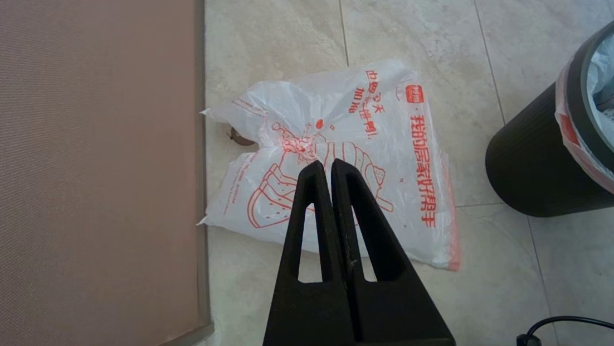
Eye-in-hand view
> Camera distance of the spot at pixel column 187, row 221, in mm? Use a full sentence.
The camera is separated from the spot at pixel column 187, row 221 by 578 mm.
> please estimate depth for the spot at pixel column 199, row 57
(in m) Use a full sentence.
Along the camera's viewing axis, the spot at pixel column 199, row 57 is 0.754 m out.
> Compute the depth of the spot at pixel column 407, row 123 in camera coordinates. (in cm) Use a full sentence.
The spot at pixel column 407, row 123 is at a depth of 70.0 cm.
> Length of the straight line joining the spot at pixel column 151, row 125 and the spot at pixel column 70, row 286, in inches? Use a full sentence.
The spot at pixel column 151, row 125 and the spot at pixel column 70, row 286 are 9.5 in apart.
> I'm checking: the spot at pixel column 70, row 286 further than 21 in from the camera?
no
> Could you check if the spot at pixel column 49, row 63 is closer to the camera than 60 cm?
yes
